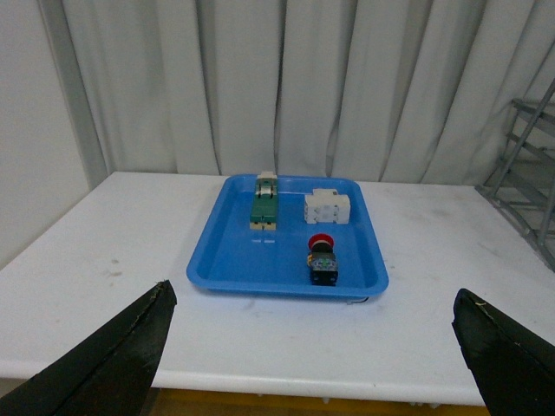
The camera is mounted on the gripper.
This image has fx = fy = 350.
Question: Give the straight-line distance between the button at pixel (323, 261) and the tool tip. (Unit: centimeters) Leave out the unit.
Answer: 36.9

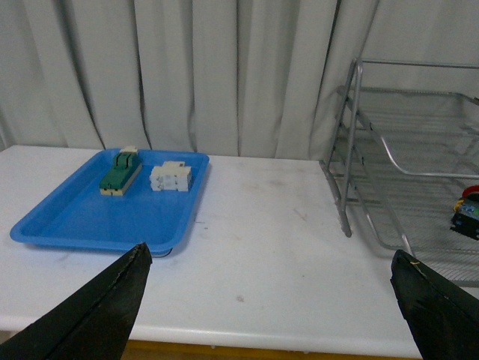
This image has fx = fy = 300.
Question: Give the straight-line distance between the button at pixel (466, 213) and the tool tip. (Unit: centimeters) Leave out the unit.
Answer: 38.7

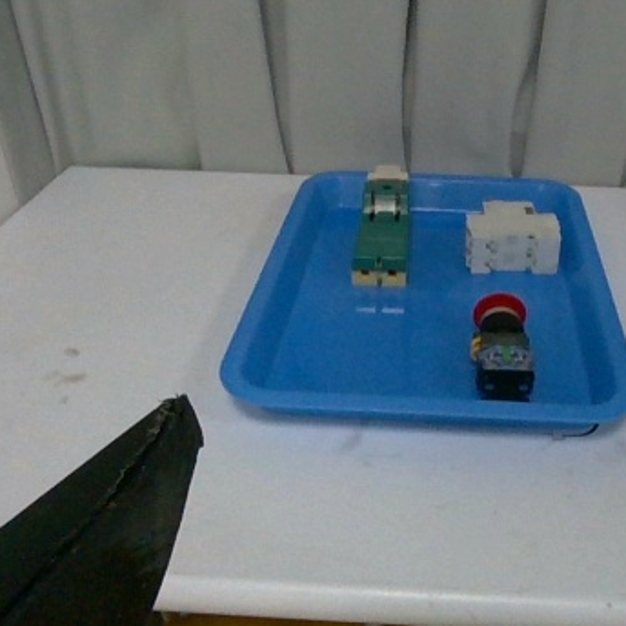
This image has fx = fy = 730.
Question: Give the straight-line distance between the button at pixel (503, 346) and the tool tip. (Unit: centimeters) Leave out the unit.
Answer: 37.6

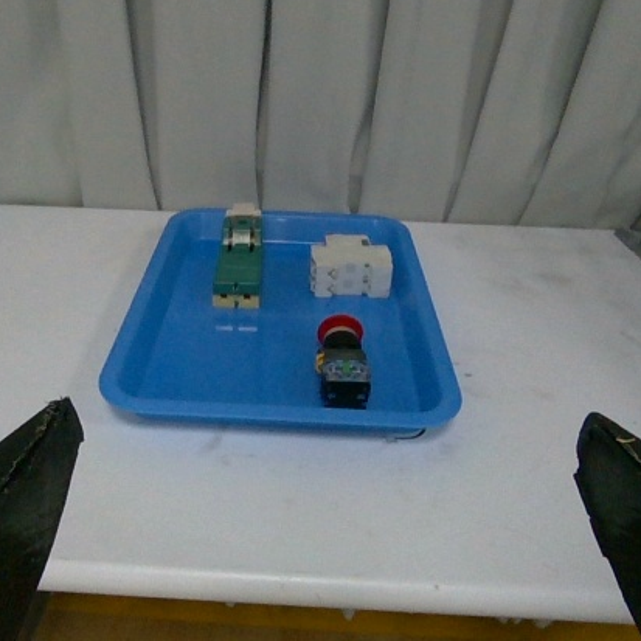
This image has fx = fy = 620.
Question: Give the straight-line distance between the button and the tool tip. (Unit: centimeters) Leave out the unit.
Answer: 37.2

